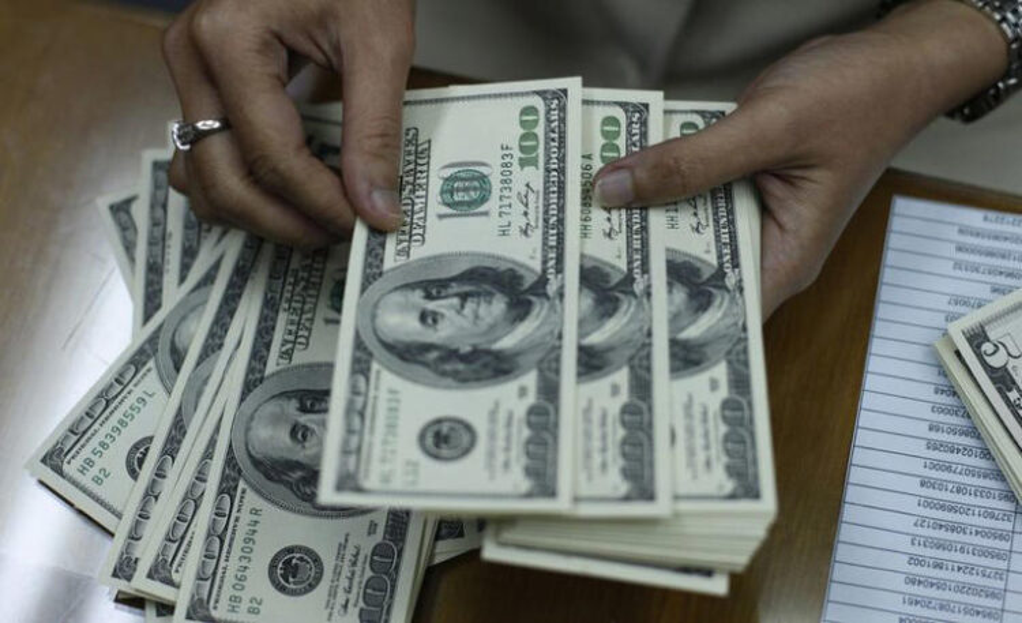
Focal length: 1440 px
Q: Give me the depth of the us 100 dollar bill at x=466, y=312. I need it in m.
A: 0.47
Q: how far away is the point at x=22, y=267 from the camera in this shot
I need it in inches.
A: 22
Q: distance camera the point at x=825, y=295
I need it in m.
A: 0.56
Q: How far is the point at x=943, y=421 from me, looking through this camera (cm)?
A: 53
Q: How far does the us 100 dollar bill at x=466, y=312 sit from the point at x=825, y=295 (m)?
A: 0.16
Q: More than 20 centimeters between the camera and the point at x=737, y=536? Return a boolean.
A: True
